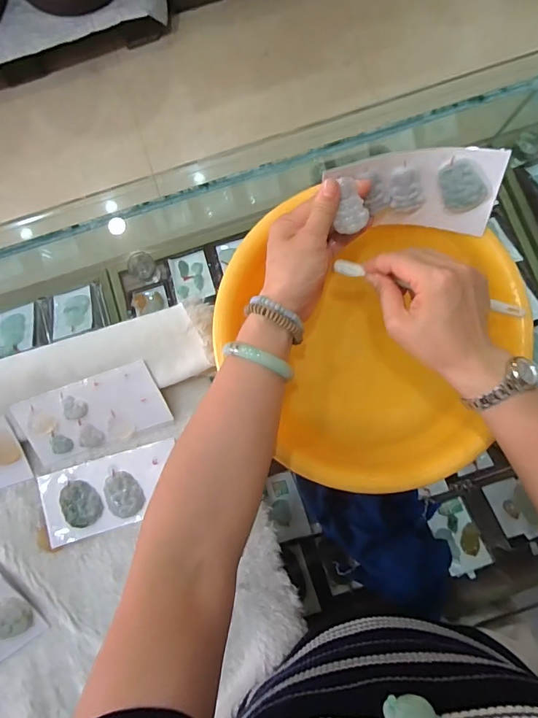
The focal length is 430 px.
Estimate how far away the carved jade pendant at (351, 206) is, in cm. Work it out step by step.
Opposite edges: (351, 177), (347, 235)
Real span ≈ 5.1 cm
Span in the image = √((351 - 347)² + (235 - 177)²) = 58 px
Distance = focal length · real span / span in the image = 430 · 5.1 / 58 = 37.8 cm
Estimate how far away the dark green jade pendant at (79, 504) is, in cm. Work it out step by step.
Opposite edges: (81, 480), (81, 528)
Real span ≈ 5.3 cm
Span in the image = 528 - 480 = 48 px
Distance = focal length · real span / span in the image = 430 · 5.3 / 48 = 47.5 cm
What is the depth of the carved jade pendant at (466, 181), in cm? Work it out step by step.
Opposite edges: (463, 158), (463, 213)
Real span ≈ 4.8 cm
Span in the image = 213 - 158 = 55 px
Distance = focal length · real span / span in the image = 430 · 4.8 / 55 = 37.5 cm
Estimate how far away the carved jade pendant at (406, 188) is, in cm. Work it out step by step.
Opposite edges: (406, 168), (406, 214)
Real span ≈ 4.2 cm
Span in the image = 214 - 168 = 46 px
Distance = focal length · real span / span in the image = 430 · 4.2 / 46 = 39.3 cm
